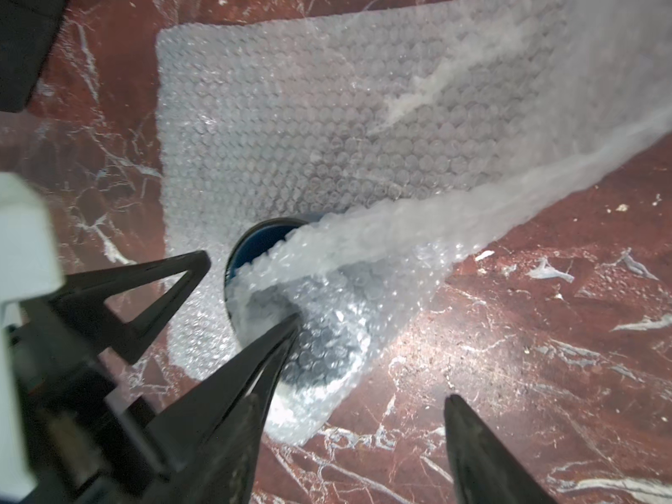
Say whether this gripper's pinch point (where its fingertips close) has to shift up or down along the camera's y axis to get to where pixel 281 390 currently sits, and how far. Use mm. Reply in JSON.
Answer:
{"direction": "down", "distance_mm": 24}

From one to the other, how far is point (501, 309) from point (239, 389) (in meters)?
0.173

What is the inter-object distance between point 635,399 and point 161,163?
41.6cm

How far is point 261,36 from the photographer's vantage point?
0.221 metres

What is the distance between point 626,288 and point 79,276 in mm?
316

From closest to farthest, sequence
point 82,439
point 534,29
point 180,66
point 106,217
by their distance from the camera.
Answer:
1. point 82,439
2. point 534,29
3. point 180,66
4. point 106,217

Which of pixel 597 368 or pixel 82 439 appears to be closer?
pixel 82 439

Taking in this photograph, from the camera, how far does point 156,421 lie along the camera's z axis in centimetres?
10.5

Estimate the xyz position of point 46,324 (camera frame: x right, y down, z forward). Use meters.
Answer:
(-0.131, 0.031, 0.137)

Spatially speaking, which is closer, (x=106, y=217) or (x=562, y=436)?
(x=562, y=436)

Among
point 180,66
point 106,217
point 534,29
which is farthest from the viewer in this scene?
point 106,217

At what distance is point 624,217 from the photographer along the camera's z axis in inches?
6.18

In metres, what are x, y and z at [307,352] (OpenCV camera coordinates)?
(-0.015, 0.053, 0.161)

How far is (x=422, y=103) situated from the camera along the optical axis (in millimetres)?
186

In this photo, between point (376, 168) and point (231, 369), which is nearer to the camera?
point (231, 369)

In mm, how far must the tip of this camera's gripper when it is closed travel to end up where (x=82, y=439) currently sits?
103

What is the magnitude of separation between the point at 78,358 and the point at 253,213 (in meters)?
0.152

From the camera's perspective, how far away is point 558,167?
0.540ft

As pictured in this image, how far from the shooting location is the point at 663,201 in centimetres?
14.9

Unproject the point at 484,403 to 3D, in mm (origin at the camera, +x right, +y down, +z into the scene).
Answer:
(113, 107, 209)

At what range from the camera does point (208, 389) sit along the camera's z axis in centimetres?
11.6

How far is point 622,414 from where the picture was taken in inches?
6.94

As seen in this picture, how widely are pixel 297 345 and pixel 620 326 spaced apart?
201 mm

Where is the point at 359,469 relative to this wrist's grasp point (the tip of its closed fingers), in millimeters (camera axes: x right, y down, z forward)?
(17, 140, 170)

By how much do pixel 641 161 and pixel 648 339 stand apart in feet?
0.330

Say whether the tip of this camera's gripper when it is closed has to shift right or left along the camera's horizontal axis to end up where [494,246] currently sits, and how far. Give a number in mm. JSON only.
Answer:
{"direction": "right", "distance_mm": 102}

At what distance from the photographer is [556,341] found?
0.183 metres
